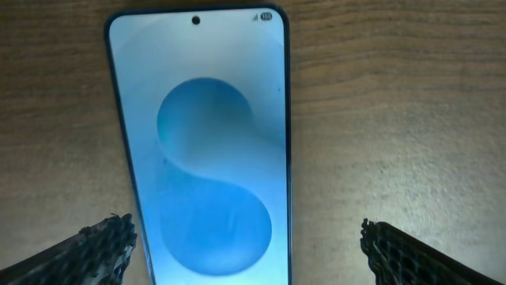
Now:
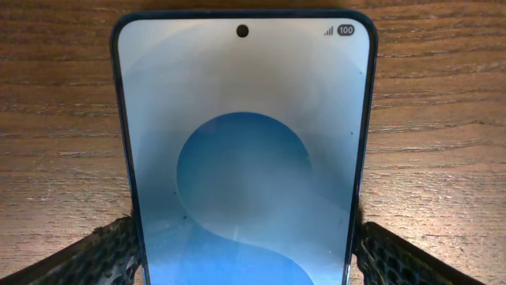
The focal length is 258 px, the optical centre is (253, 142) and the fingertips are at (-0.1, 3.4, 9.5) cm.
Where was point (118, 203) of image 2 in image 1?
[116, 162]
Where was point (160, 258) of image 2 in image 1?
[150, 192]
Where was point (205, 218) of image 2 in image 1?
[179, 159]
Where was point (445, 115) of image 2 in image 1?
[350, 69]
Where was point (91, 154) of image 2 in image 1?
[95, 126]
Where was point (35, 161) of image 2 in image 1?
[54, 134]
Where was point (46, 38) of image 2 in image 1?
[55, 39]
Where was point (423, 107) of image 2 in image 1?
[333, 65]
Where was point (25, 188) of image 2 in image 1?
[47, 155]
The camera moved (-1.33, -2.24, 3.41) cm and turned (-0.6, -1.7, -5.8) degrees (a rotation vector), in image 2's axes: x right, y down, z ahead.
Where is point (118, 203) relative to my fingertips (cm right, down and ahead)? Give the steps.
Match in image 1: (116, 162)
Lens distortion: small
Without the rotation = (116, 162) rotated by (0.6, 1.7, 5.8) degrees = (125, 146)
Parallax in y = 146 - 203 = -57 px
Pixels from centre = 146 - 142 = 4 px
Depth = (focal length · move down - pixels from centre · move ahead) / parallax = (258 · (-2.24) - 4 · 3.41) / (-57) = (-577.92 - 13.64) / (-57) = -591.56 / (-57) = 10.4 cm
Right of the camera = (x - centre x) · depth / focal length = (118 - 253) · 10.4 / 258 = -5.4 cm
Down from the camera = (y - centre y) · depth / focal length = (203 - 142) · 10.4 / 258 = 2.5 cm
Offset = (right, down, depth) - fingertips = (-5.4, 2.5, 10.4) - (-0.1, 3.4, 9.5) = (-5.3, -0.9, 0.9) cm
Between the fingers? no
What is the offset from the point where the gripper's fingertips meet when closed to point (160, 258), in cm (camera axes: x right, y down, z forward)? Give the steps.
Match in image 1: (150, 192)
Lens distortion: small
Without the rotation = (150, 192) rotated by (0.6, 1.7, 5.8) degrees = (155, 179)
Parallax in y = 179 - 258 = -79 px
Pixels from centre = 179 - 142 = 37 px
Depth = (focal length · move down - pixels from centre · move ahead) / parallax = (258 · (-2.24) - 37 · 3.41) / (-79) = (-577.92 - 126.17) / (-79) = -704.09 / (-79) = 8.9 cm
Right of the camera = (x - centre x) · depth / focal length = (160 - 253) · 8.9 / 258 = -3.2 cm
Down from the camera = (y - centre y) · depth / focal length = (258 - 142) · 8.9 / 258 = 4.0 cm
Offset = (right, down, depth) - fingertips = (-3.2, 4.0, 8.9) - (-0.1, 3.4, 9.5) = (-3.1, 0.6, -0.6) cm
Between the fingers? maybe
